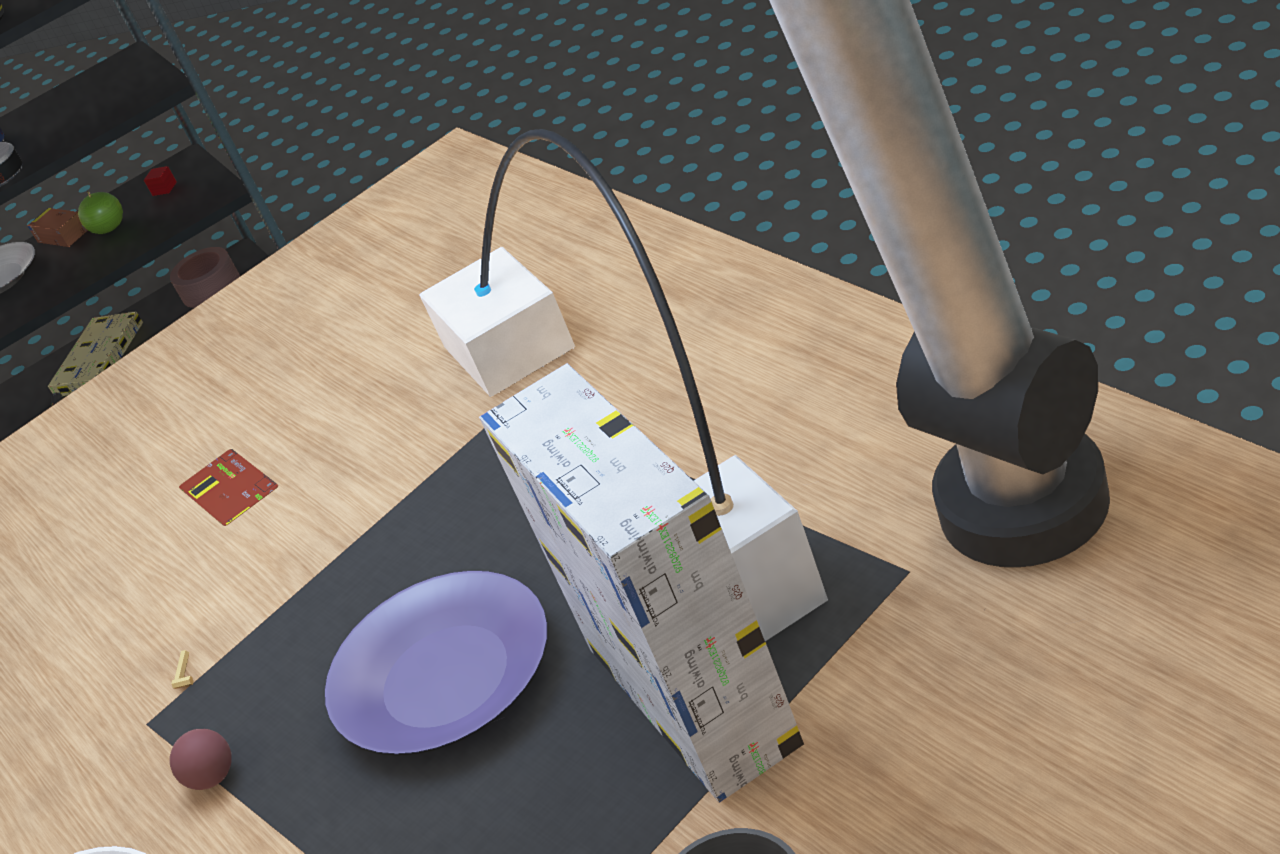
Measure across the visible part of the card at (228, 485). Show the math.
Physical size ≈ 5.3 cm
Endpoints: (201, 506), (254, 467)
Size in pixels = √((254 − 201)² + (506 − 467)²) = 66 px
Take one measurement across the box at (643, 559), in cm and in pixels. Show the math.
Physical size ≈ 26.6 cm
Endpoints: (553, 372), (749, 781)
Size in pixels = √((749 − 553)² + (781 − 372)²) = 454 px
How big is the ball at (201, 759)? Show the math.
Physical size ≈ 3.9 cm
Endpoints: (170, 759), (231, 759)
Size in pixels = 231 − 170 = 61 px
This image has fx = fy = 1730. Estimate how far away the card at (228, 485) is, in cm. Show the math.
Depth = focal length × physical size ÷ size in pixels = 1730 × 5.3 ÷ 66 = 138.9 cm
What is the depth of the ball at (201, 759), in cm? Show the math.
Depth = focal length × physical size ÷ size in pixels = 1730 × 3.9 ÷ 61 = 110.6 cm
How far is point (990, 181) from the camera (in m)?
2.485
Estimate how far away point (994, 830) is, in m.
0.940
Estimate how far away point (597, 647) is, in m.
1.099
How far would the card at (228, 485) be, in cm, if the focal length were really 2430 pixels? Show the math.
Depth = focal length × physical size ÷ size in pixels = 2430 × 5.3 ÷ 66 = 195.1 cm
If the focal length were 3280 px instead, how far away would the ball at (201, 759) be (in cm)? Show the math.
Depth = focal length × physical size ÷ size in pixels = 3280 × 3.9 ÷ 61 = 209.7 cm
